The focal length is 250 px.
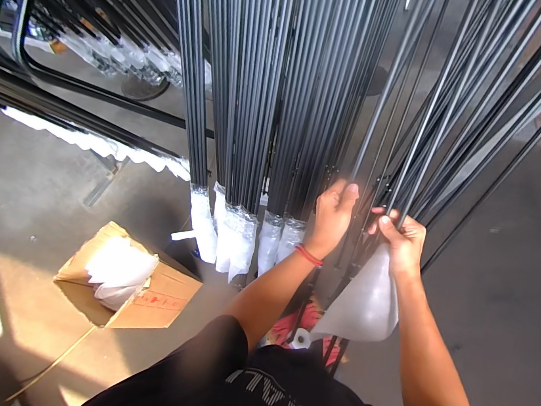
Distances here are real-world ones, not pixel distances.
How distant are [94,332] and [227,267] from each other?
1.062 meters

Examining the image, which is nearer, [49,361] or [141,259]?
[141,259]

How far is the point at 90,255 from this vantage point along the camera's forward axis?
101.8 cm

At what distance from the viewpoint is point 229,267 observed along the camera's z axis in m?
0.727

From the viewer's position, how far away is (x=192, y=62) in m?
0.506

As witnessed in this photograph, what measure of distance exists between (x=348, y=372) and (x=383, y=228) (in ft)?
3.812

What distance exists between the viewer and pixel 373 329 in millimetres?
397

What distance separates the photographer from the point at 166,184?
66.29 inches

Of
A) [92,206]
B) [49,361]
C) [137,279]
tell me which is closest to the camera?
[137,279]

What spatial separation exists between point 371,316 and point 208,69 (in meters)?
0.549

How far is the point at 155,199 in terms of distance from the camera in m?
1.681

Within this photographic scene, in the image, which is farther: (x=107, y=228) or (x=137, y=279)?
(x=137, y=279)

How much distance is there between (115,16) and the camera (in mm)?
961

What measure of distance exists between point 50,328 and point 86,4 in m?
1.520

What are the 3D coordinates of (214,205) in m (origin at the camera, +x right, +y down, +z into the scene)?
(-0.174, 0.007, 0.792)

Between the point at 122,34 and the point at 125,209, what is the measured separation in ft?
3.142

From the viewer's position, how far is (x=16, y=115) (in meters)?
1.182

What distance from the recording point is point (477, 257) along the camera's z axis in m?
1.478

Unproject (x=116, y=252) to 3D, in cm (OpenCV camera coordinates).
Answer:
(-66.0, 21.2, 109.2)

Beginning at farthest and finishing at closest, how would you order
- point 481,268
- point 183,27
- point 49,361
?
point 481,268
point 49,361
point 183,27

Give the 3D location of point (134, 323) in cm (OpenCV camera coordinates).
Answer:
(-54.4, 48.4, 102.0)

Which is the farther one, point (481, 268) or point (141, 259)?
point (481, 268)

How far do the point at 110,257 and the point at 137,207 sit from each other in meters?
0.611
